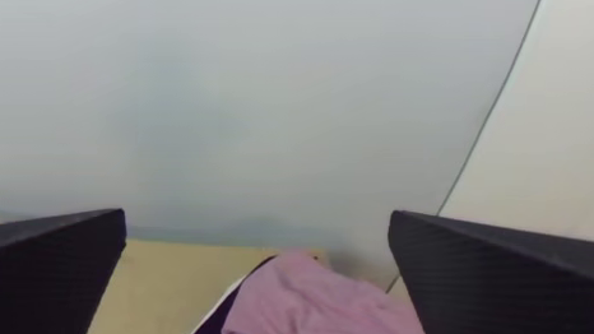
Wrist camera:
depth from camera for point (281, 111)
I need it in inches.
24.4

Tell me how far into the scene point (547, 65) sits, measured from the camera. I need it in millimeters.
693

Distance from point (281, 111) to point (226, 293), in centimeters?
26.4

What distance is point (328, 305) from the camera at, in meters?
0.476

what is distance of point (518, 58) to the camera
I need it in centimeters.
68.0

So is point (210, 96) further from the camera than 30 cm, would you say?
yes

